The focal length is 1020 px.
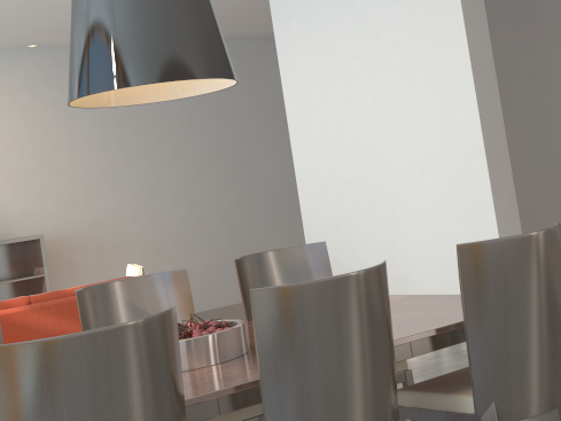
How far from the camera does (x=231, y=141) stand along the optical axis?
12.3 meters

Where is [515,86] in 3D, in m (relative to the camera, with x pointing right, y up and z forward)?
(1.96, 1.03, 8.35)

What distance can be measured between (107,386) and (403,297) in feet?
6.51

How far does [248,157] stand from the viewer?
12.4 meters

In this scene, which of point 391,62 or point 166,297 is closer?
point 166,297

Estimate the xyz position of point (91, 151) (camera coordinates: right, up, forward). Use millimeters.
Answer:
(-2072, 650, 11309)

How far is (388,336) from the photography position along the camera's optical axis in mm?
2935

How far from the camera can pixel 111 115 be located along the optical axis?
1146 centimetres

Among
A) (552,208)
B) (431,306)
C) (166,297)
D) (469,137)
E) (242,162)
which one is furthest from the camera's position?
(242,162)

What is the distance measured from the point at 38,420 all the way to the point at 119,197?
9180 millimetres

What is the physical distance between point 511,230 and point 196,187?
584 centimetres

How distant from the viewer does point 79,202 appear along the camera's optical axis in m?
11.2

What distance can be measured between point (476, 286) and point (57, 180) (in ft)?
27.8

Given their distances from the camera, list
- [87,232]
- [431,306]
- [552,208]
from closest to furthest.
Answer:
[431,306] → [552,208] → [87,232]

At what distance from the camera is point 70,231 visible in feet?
36.5

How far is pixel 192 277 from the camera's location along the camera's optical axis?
11.9 meters

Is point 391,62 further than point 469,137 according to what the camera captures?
Yes

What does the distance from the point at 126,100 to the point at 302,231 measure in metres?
9.15

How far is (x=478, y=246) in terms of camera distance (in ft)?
10.4

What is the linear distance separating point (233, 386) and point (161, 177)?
9035 mm

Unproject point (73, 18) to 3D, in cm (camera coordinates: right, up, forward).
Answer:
(-67, 62, 331)

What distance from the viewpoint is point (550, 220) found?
27.7 feet

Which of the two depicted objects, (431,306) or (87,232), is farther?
(87,232)
